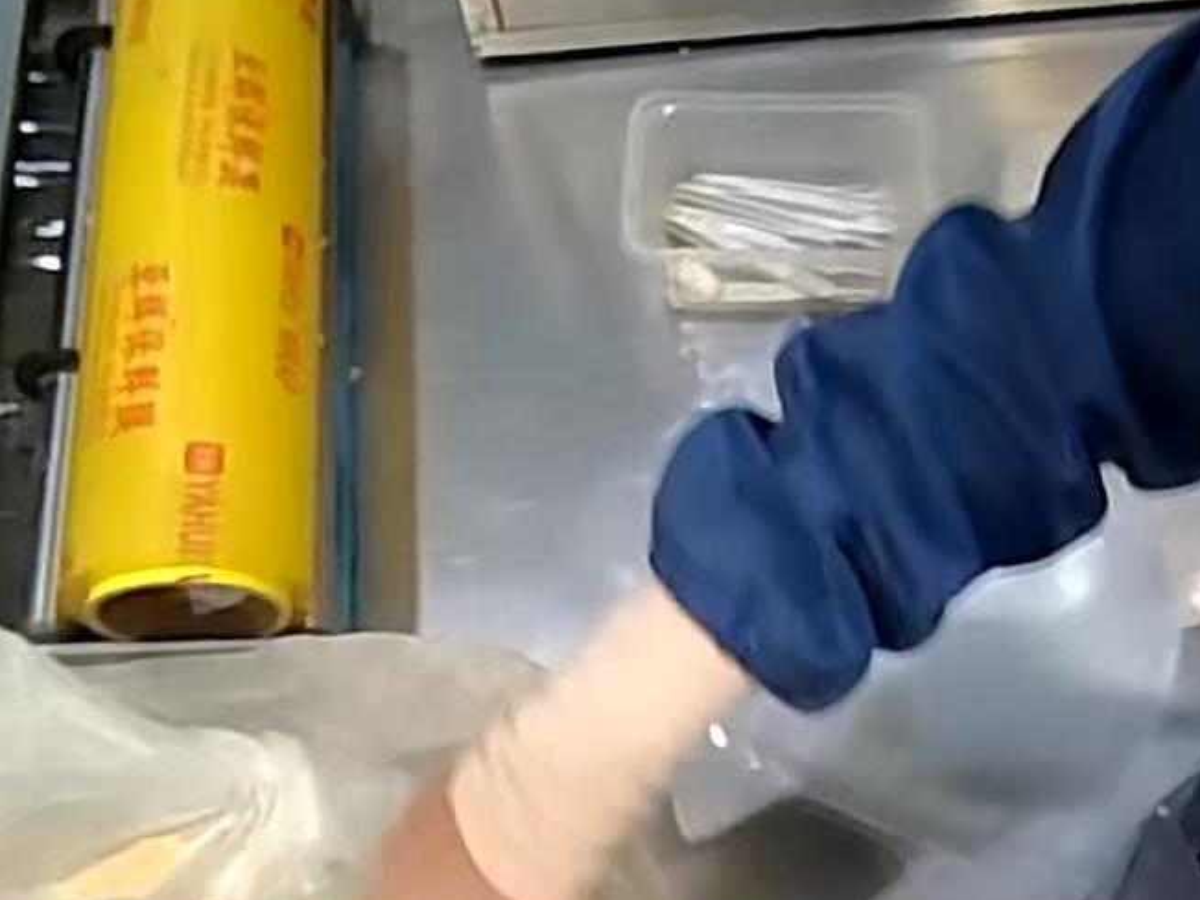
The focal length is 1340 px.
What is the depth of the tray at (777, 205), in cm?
76.4
